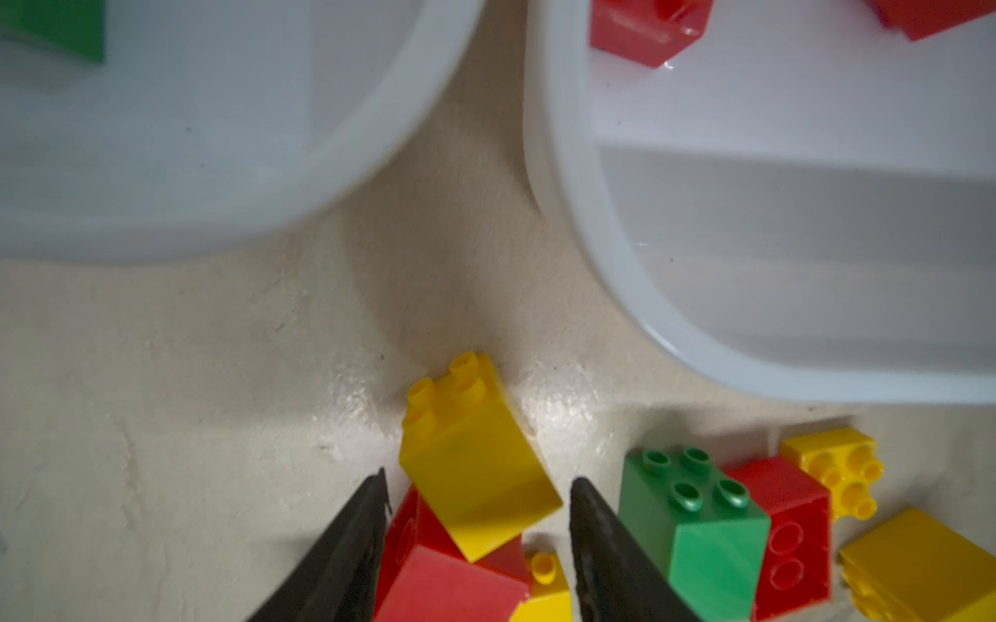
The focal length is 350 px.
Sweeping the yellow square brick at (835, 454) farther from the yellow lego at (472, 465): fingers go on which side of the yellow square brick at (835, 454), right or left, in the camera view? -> left
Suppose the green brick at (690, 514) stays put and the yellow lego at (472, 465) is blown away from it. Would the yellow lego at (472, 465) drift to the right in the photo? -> no
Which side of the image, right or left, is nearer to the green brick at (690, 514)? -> right
